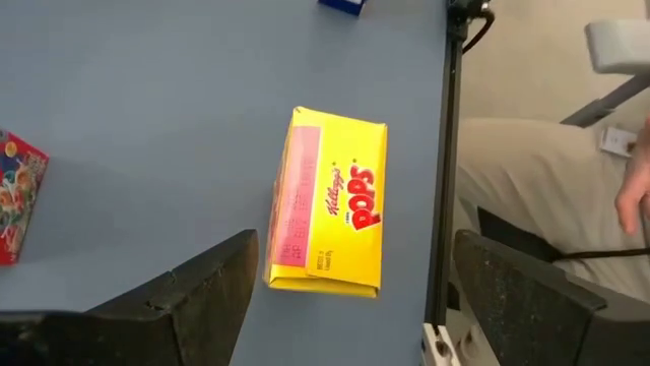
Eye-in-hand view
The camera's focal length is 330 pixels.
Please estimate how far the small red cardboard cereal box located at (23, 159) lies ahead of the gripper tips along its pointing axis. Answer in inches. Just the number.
3.5
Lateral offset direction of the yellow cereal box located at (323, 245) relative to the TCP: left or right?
left
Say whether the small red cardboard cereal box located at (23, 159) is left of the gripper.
yes
